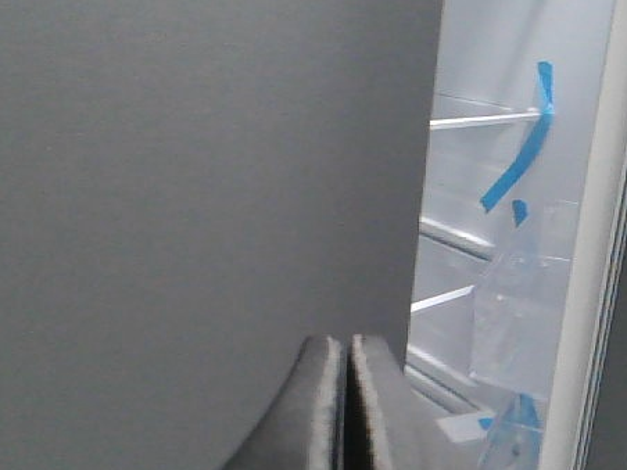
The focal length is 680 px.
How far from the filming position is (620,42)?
46.8cm

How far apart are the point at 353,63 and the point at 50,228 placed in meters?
0.197

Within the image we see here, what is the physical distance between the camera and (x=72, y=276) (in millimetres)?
367

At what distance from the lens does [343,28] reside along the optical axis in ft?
1.313

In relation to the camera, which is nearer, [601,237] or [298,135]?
[298,135]

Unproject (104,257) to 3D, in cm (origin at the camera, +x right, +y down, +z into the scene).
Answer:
(-11.2, 1.1, 37.3)

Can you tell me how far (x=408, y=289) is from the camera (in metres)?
0.509

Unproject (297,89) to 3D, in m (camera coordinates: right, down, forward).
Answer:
(-0.010, -0.086, 0.399)

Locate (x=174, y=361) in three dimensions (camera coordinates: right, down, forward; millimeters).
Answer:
(-84, 76, 423)

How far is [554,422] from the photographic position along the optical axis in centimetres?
59.6

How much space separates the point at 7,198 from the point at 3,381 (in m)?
0.100

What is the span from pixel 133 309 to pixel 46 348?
4.8cm

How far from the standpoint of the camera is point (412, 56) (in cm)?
43.3

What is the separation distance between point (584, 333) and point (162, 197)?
370 mm

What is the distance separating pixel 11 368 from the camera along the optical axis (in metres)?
0.367

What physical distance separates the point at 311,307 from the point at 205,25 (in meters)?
0.204

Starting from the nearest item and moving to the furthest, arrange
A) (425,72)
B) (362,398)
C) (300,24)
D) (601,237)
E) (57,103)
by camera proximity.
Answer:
(362,398)
(57,103)
(300,24)
(425,72)
(601,237)

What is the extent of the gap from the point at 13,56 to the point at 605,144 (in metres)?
0.396

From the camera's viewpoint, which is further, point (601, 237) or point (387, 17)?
point (601, 237)

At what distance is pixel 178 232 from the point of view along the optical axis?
0.392 meters

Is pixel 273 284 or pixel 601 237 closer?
pixel 273 284

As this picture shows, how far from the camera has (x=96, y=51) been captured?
12.92 inches

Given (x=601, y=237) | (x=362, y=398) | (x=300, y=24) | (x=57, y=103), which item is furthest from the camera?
(x=601, y=237)
